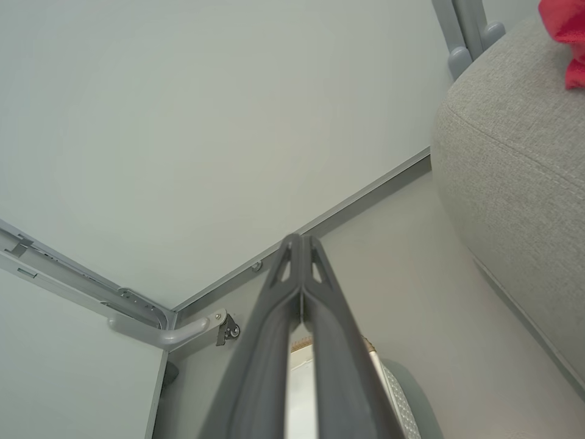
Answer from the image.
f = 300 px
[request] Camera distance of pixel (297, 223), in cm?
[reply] 74.2 cm
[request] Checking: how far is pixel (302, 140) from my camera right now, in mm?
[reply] 609 mm
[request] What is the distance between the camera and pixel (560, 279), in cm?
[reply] 20.8 cm
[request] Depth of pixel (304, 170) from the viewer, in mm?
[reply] 653 mm
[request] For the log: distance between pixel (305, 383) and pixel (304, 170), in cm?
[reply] 41.1 cm
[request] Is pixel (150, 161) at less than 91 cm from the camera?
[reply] Yes
